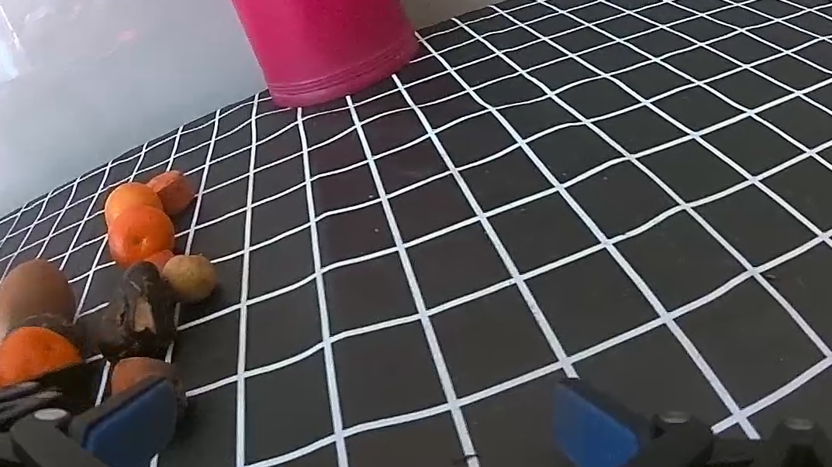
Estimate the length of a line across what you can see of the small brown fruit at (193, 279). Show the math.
Actual span: about 2.5 cm
Opposite edges: (176, 255), (206, 298)
Span in pixels = sqrt((206 - 176)^2 + (298 - 255)^2) = 52 px
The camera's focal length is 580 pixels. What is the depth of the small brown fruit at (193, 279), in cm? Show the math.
Distance = focal length * actual span / span in pixels = 580 * 2.5 / 52 = 27.9 cm
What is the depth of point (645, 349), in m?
0.17
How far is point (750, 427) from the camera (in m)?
0.13
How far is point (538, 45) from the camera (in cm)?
39.2
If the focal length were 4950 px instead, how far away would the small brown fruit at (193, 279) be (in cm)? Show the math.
Distance = focal length * actual span / span in pixels = 4950 * 2.5 / 52 = 238.0 cm
